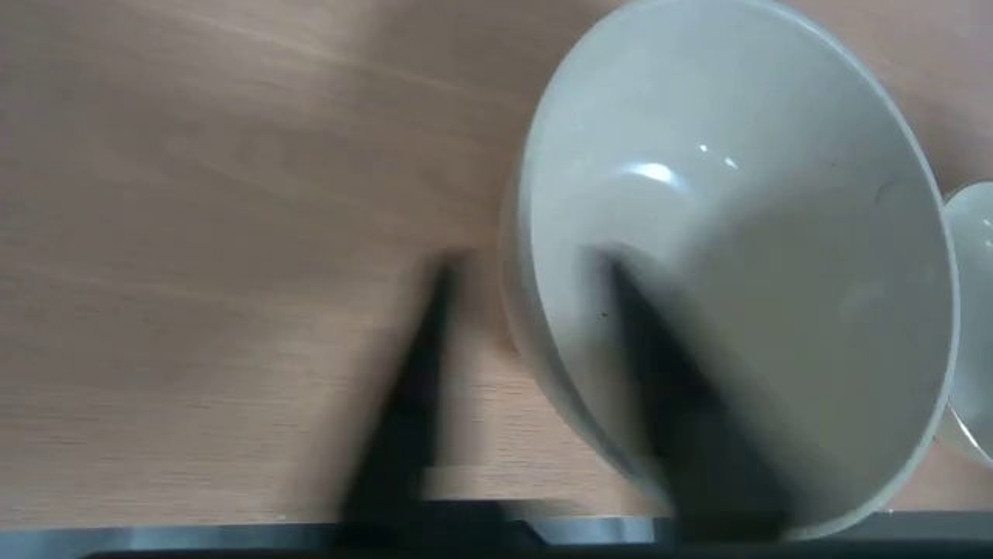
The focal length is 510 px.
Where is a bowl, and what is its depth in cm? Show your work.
Position in the image: (967, 421)
Opposite edges: (965, 187), (965, 455)
Span in pixels = 455 − 187 = 268 px
Real span ≈ 12.4 cm
Depth = focal length × real span ÷ span in pixels = 510 × 12.4 ÷ 268 = 23.6 cm
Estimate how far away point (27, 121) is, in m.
0.129
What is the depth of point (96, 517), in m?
0.119
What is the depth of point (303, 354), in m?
0.142
